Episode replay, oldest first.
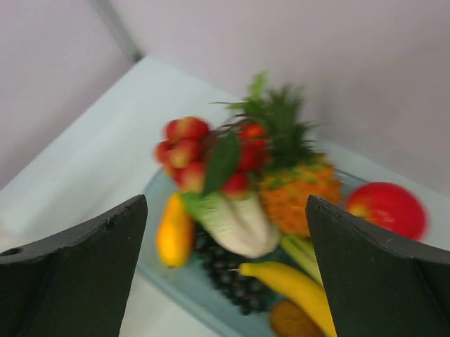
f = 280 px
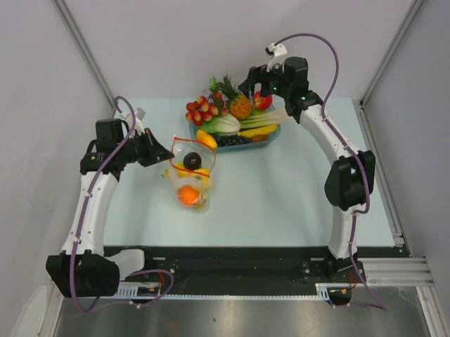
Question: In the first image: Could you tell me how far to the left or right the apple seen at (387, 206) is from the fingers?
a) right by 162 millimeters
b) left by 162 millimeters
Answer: a)

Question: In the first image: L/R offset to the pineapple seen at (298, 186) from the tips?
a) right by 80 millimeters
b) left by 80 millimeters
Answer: a)

